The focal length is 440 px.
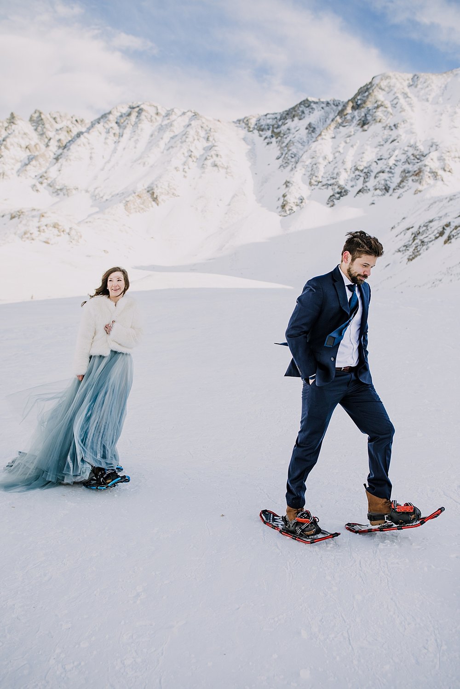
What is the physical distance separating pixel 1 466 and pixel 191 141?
8279 cm

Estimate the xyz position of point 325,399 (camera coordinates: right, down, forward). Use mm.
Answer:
(623, 360, 2875)

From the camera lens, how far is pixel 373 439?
3.01 m

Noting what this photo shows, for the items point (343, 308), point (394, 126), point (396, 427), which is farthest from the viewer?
point (394, 126)

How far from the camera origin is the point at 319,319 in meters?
2.83

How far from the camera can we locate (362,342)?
2977 millimetres

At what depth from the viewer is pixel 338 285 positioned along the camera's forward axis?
2.82 meters

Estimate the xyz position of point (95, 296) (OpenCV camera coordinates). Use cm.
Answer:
(-119, -43, 392)

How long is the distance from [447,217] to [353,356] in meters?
31.0

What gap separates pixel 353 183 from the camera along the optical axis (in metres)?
57.2

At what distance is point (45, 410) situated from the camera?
3.80 meters

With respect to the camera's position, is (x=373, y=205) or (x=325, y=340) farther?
(x=373, y=205)

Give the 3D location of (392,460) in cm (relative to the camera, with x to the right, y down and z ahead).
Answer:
(148, 106, 404)

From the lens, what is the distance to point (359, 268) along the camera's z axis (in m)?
2.85

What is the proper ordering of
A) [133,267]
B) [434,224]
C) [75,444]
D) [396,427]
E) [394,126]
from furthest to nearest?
[394,126] > [133,267] > [434,224] > [396,427] > [75,444]

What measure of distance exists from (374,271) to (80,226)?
34.3 metres

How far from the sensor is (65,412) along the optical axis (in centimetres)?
369

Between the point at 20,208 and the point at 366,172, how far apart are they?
42346mm

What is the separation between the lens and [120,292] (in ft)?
12.7

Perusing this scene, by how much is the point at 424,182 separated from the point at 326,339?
175ft

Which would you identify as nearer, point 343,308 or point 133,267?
point 343,308

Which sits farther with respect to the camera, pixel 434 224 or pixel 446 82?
pixel 446 82

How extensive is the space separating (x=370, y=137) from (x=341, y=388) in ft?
224
